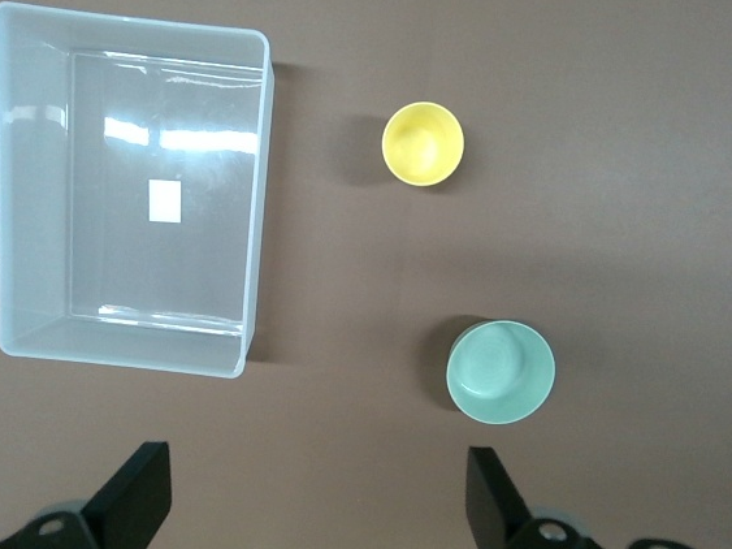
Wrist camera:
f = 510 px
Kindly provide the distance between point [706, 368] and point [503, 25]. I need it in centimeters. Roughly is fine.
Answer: about 46 centimeters
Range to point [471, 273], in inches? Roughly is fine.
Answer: about 23 inches
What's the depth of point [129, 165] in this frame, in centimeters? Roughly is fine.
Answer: about 55 centimeters
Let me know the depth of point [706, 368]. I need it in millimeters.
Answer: about 609 millimeters
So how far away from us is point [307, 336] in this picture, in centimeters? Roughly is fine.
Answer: about 59 centimeters
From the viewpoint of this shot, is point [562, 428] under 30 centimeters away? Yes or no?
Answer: no
